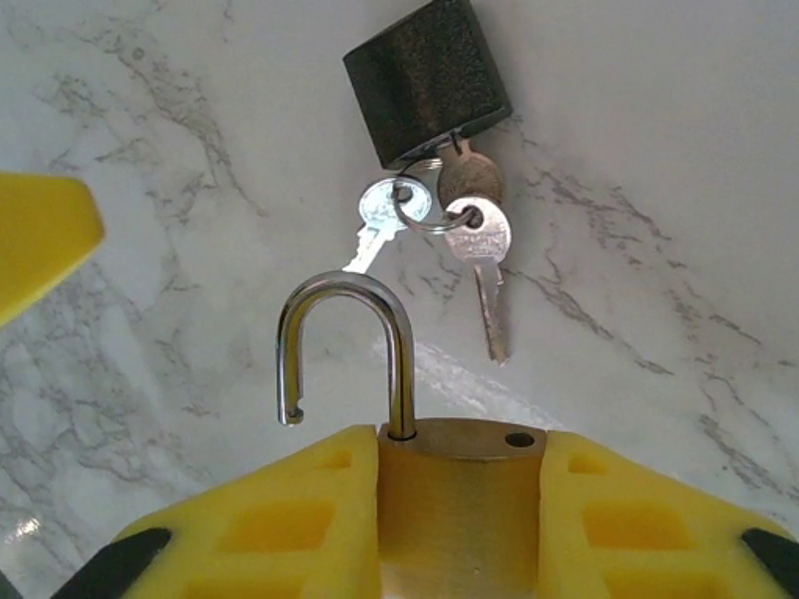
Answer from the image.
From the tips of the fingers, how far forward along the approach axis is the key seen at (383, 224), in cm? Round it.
Roughly 6 cm

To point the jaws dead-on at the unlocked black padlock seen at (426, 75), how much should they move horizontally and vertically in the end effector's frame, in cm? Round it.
1 cm left and 5 cm up

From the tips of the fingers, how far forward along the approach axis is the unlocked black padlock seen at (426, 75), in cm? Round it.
Roughly 6 cm

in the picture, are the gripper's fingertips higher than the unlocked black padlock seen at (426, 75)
No

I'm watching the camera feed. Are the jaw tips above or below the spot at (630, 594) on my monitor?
Above

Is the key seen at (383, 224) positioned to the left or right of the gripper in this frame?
Left

